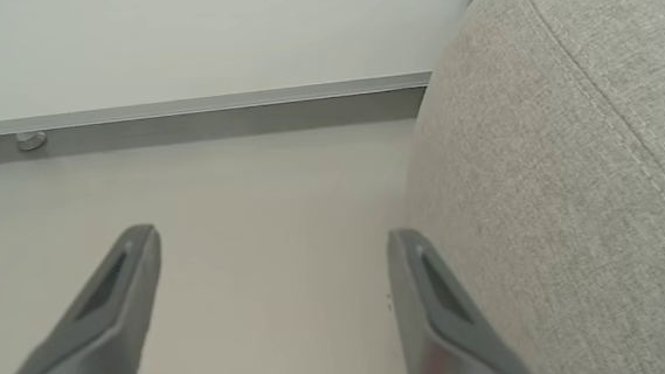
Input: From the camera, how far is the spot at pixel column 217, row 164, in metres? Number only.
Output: 0.662
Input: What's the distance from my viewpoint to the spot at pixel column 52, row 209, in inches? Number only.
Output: 24.3
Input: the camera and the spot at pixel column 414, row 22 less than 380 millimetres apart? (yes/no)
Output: no
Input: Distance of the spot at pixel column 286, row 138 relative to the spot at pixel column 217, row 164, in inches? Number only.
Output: 3.5
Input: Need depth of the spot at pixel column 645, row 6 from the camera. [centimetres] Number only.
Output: 24.3
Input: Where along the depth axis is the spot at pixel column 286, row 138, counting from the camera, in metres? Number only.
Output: 0.687
